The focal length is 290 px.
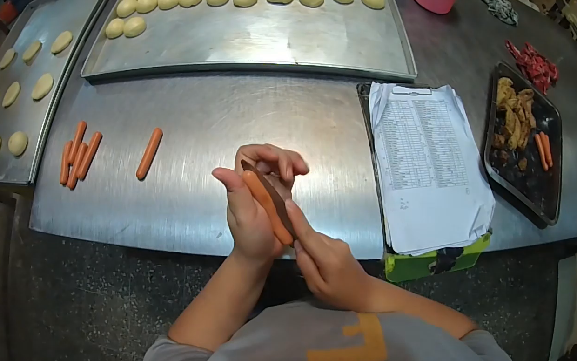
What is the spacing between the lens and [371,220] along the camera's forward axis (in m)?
0.44

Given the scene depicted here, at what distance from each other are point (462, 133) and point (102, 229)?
0.68m

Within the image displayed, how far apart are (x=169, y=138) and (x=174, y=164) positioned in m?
0.05

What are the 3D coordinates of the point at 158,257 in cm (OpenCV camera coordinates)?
(-63.9, 38.6, 128.5)

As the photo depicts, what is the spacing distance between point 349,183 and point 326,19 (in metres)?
0.37

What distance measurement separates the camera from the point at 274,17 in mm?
558

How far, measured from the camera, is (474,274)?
127.8 centimetres

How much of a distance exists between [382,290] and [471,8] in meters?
0.86

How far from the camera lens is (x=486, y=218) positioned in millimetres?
422

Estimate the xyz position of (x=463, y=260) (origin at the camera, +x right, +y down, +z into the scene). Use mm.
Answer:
(303, 134, 413)

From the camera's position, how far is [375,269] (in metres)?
0.42

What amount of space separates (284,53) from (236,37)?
111mm

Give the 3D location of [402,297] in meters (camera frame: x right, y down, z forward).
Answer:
(0.145, 0.145, 0.318)

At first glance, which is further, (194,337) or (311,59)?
(311,59)

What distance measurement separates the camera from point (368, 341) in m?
0.23

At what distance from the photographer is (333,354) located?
0.22m

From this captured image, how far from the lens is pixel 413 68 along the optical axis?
1.654 feet

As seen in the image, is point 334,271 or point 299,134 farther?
point 299,134

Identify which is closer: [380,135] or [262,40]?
[380,135]

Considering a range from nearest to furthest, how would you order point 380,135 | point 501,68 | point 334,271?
point 334,271 → point 380,135 → point 501,68

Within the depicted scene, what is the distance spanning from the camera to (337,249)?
0.930 ft

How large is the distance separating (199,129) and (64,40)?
527mm

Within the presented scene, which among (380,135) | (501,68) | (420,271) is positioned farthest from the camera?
(501,68)
